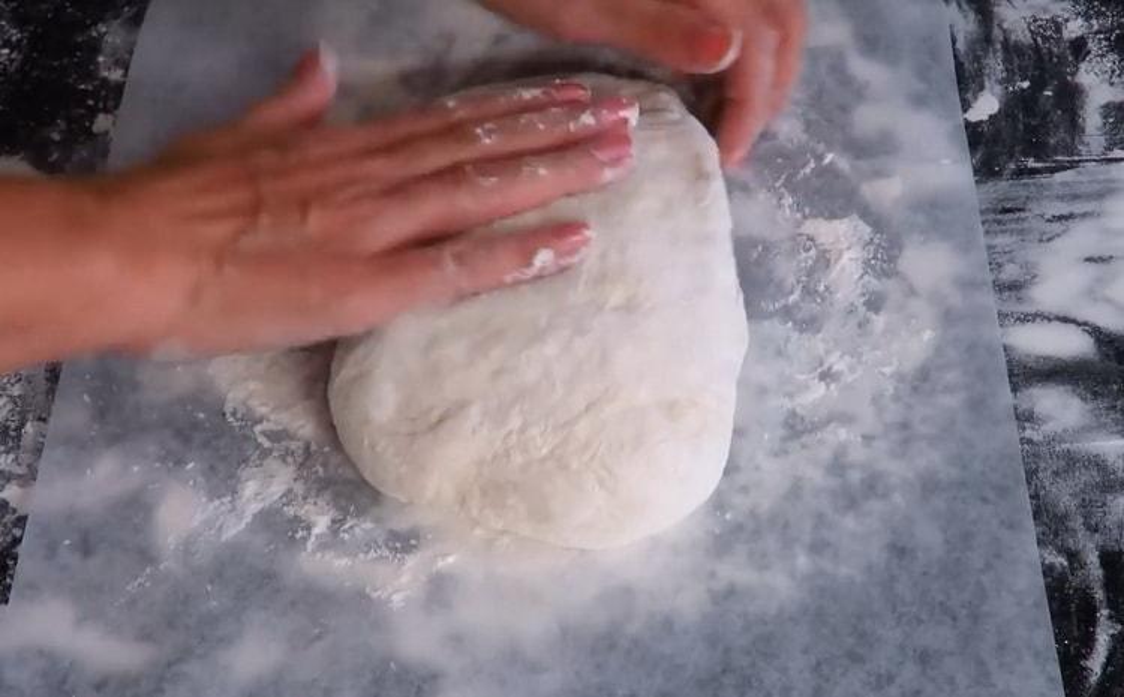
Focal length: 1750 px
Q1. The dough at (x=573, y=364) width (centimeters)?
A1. Best guess: 15 centimeters.

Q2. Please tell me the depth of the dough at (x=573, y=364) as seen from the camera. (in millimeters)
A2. 624 millimeters from the camera.

